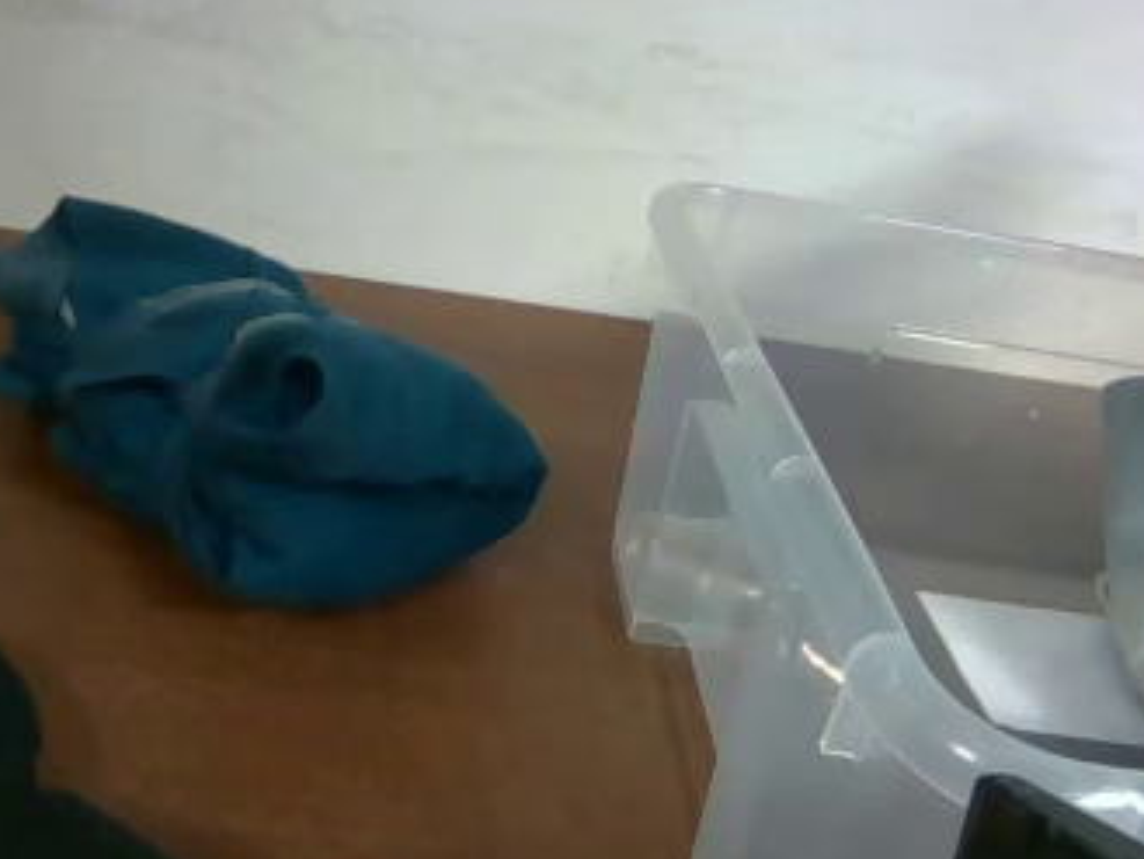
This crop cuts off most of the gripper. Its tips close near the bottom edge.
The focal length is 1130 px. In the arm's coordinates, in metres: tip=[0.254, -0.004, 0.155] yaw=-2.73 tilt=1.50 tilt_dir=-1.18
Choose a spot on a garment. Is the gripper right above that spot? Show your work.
Garment: pixel (311, 446)
Where the gripper would land: below the picture
Gap right in the picture ~ -0.016 m
Gap up in the picture ~ 0.243 m
Picture right, in the arm's axes = (cos(yaw), sin(yaw)) = (cos(-2.73), sin(-2.73)) = (-0.916, -0.400)
Picture up, in the arm's axes = (-sin(yaw), cos(yaw)) = (0.400, -0.916)
Move = gap right * picture right + gap up * picture up = -0.016 * (-0.916, -0.400) + 0.243 * (0.400, -0.916) = (0.112, -0.216) m
Target = tip + move = (0.254, -0.004) + (0.112, -0.216) = (0.366, -0.220) m
Length of the move = sqrt(0.112**2 + (-0.216)**2) = 0.243 m
Lined up (within 0.02 m)? 0.243 >= 0.02, so no
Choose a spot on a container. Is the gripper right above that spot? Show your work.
Container: pixel (888, 356)
Where the gripper would land: below the picture
Gap right in the picture ~ 0.190 m
Gap up in the picture ~ 0.310 m
Picture right, in the arm's axes = (cos(yaw), sin(yaw)) = (cos(-2.73), sin(-2.73)) = (-0.916, -0.400)
Picture up, in the arm's axes = (-sin(yaw), cos(yaw)) = (0.400, -0.916)
Move = gap right * picture right + gap up * picture up = 0.190 * (-0.916, -0.400) + 0.310 * (0.400, -0.916) = (-0.050, -0.360) m
Target = tip + move = (0.254, -0.004) + (-0.050, -0.360) = (0.204, -0.364) m
Length of the move = sqrt((-0.050)**2 + (-0.360)**2) = 0.363 m
Lined up (within 0.02 m)? 0.363 >= 0.02, so no
